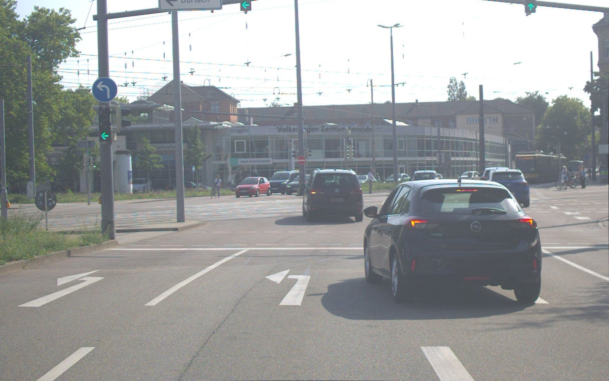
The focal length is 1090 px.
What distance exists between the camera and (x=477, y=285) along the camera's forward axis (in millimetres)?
11477

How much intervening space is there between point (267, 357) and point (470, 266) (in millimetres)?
3392

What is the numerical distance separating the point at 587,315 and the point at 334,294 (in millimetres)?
3439

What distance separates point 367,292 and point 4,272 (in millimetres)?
5662

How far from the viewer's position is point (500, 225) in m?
11.5

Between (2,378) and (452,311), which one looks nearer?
(2,378)

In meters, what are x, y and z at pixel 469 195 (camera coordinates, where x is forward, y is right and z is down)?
(11.69, 1.80, 0.09)

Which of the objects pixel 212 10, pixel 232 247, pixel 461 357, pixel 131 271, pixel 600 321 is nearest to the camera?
pixel 461 357

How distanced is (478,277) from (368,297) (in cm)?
205

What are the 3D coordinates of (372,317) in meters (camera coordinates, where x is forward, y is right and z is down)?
(11.58, 0.75, 1.39)

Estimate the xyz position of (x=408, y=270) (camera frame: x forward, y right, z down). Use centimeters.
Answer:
(1225, 119, 93)

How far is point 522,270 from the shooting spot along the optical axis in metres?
11.4

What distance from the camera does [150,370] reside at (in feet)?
27.9

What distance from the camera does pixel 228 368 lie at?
28.0ft

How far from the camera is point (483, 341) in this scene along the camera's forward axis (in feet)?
32.6

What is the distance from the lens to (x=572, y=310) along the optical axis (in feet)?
39.5

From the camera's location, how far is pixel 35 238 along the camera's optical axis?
18.5m

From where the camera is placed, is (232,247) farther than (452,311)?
Yes

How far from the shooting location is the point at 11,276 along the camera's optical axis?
1617 centimetres

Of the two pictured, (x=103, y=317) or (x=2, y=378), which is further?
(x=103, y=317)

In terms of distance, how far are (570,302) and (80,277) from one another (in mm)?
7127

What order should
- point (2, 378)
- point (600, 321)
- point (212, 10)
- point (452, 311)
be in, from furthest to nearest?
point (212, 10) → point (452, 311) → point (600, 321) → point (2, 378)

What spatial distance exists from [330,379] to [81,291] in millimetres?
6643
